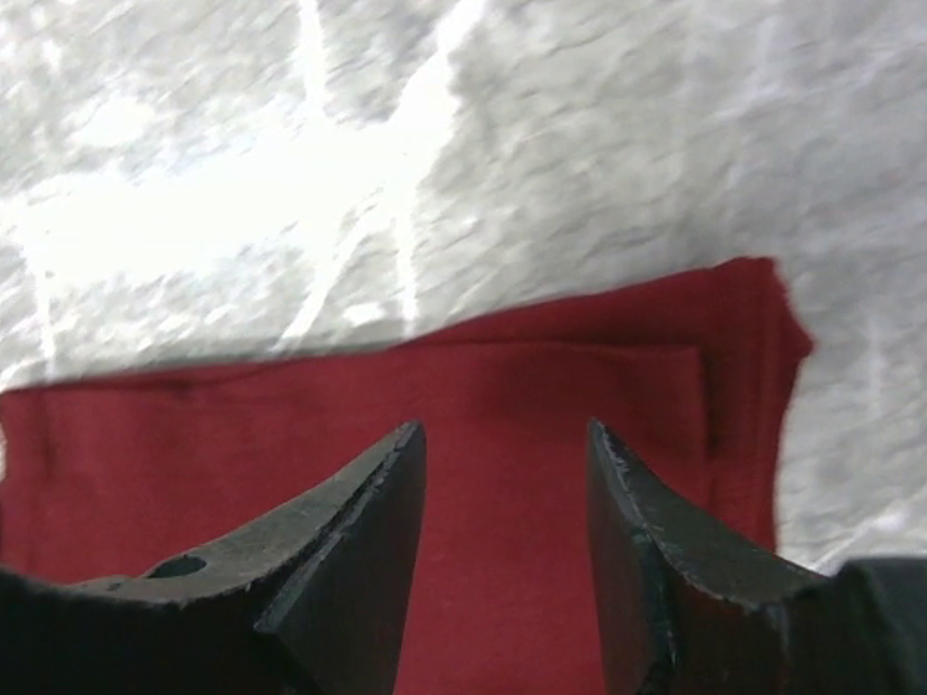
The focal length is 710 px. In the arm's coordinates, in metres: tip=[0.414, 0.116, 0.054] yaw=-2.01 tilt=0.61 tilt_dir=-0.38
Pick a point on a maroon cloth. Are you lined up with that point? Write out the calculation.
Maroon cloth: pixel (130, 470)
Going straight down, the gripper lands at: (514, 388)
Gap right in the image ≈ -0.108 m
Gap up in the image ≈ -0.024 m
Image right, in the arm's axes = (cos(yaw), sin(yaw)) = (cos(-2.01), sin(-2.01)) = (-0.425, -0.905)
Image up, in the arm's axes = (-sin(yaw), cos(yaw)) = (0.905, -0.425)
Move = gap right × image right + gap up × image up = -0.108 × (-0.425, -0.905) + (-0.024) × (0.905, -0.425) = (0.024, 0.108) m
Target = tip + move = (0.414, 0.116) + (0.024, 0.108) = (0.438, 0.224) m
Distance to move = √(0.024² + 0.108²) = 0.111 m
Lined up (within 0.02 m)? 0.111 ≥ 0.02, so no
